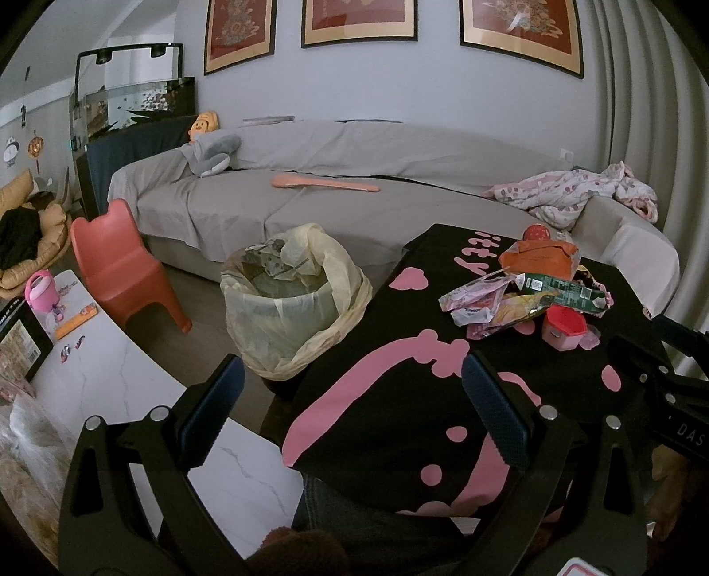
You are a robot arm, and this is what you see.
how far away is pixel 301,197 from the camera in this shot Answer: Around 95.8cm.
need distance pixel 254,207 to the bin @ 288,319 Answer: About 69.6cm apart.
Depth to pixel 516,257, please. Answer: It's about 39.9cm away.
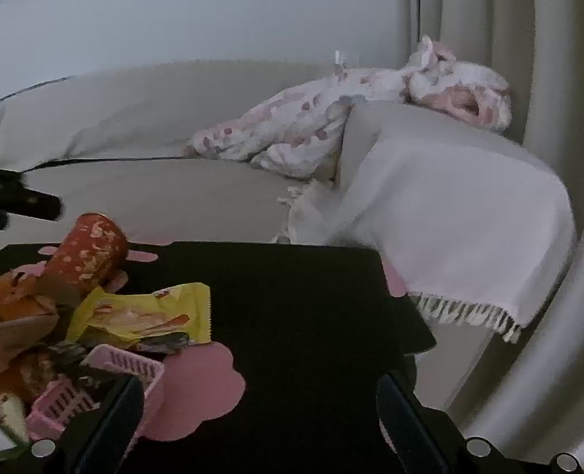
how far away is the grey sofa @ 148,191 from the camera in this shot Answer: Around 65.5cm.
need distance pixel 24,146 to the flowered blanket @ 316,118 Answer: About 95.5cm apart.
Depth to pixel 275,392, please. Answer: It's about 20.4cm away.
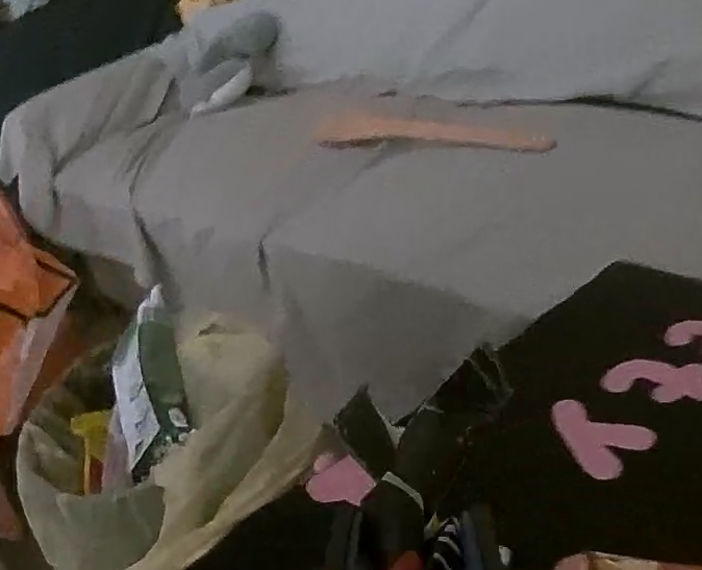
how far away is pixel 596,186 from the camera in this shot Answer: Around 74.1cm.
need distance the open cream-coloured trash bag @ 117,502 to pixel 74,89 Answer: About 169.5cm apart.
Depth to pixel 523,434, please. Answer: It's about 36.9cm away.
